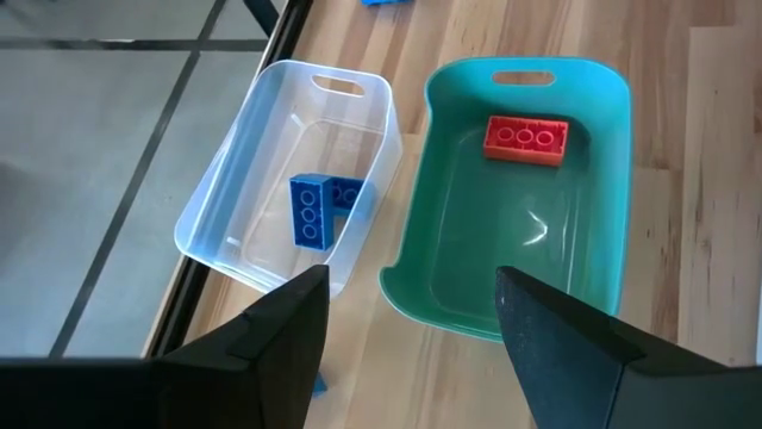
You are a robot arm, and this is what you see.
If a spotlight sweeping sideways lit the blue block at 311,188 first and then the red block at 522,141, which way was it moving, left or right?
right
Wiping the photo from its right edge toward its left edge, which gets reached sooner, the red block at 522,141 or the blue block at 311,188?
the red block
